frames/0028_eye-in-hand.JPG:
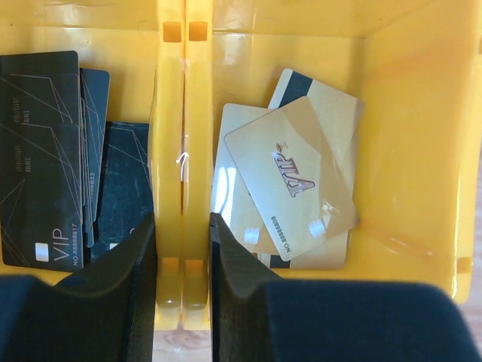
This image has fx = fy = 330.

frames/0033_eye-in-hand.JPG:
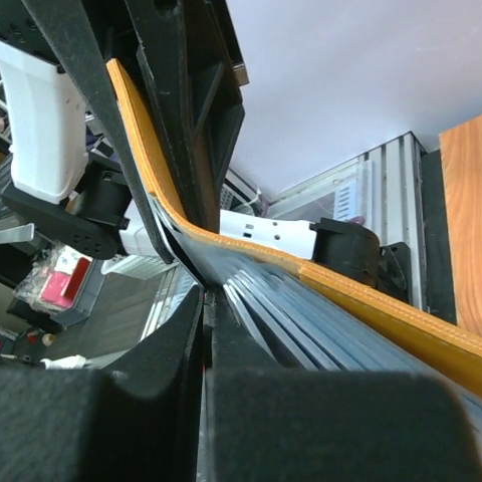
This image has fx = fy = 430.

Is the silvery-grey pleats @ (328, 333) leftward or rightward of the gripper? right
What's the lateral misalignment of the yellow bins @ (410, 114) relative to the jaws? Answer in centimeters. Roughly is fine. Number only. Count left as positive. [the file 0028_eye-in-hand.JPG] -11
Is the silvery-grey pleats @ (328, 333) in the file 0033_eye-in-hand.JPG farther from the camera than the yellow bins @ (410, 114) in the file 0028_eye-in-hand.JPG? No.
